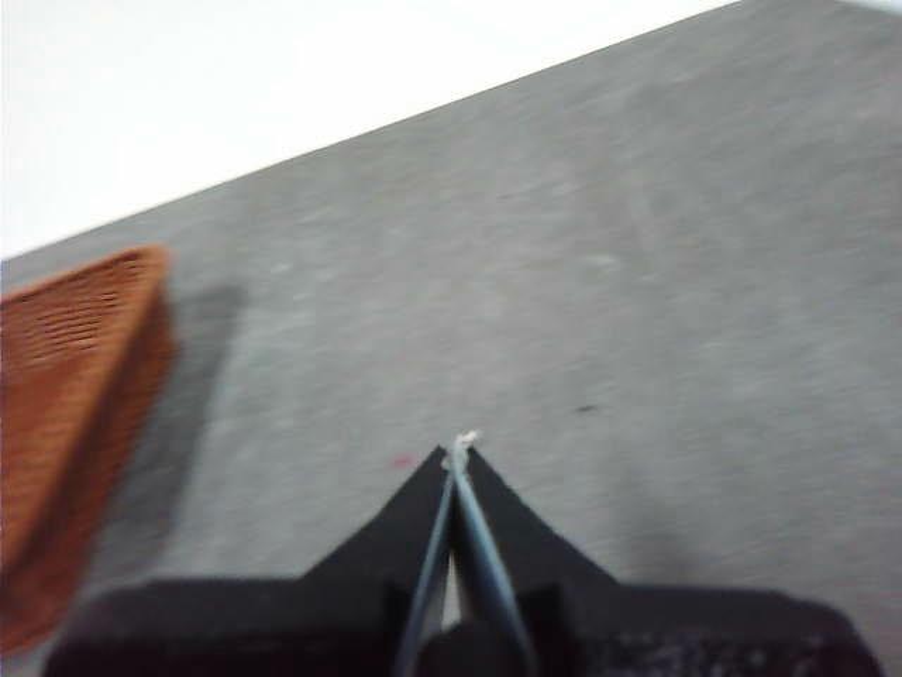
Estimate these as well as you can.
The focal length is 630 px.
Do you know how far the fingertips are from the brown woven basket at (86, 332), in inches? -> Approx. 16.2 in
